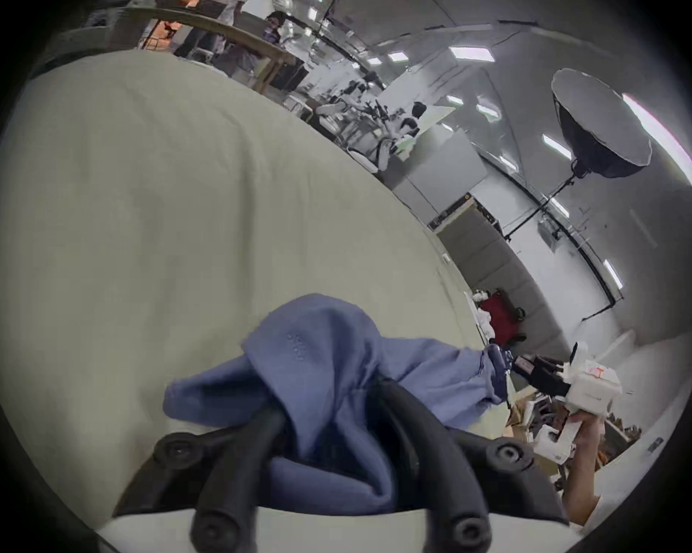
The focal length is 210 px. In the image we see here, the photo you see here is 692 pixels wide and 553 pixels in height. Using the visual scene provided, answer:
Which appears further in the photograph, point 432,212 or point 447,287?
point 432,212

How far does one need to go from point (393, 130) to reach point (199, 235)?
117.41 inches

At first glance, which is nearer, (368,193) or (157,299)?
(157,299)

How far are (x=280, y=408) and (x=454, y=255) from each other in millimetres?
1384

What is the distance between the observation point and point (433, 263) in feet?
2.179

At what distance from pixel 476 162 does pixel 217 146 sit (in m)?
3.773

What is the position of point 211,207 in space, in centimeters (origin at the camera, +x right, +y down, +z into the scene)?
(-11.0, -5.7, 14.5)

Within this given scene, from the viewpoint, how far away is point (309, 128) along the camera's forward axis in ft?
2.259

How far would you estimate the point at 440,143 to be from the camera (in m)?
2.634

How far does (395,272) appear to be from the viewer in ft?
1.146

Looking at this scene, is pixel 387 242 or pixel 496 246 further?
pixel 496 246

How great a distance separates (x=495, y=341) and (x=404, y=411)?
90.6 cm

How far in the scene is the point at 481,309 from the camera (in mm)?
900

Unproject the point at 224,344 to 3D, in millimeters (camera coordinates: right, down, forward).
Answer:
(-66, 37, 99)

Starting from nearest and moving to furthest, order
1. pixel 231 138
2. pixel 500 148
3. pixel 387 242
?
pixel 231 138, pixel 387 242, pixel 500 148

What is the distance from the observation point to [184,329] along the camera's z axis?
0.285 ft

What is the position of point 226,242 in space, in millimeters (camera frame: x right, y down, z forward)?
(-88, -25, 140)

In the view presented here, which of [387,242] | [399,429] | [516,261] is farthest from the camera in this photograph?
[516,261]

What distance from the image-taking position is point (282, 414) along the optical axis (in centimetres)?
6.7

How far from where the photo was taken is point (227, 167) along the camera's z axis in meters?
0.189

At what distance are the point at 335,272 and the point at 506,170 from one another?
8.868m

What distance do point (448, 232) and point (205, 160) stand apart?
143.6cm

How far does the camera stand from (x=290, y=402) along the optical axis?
7.2cm
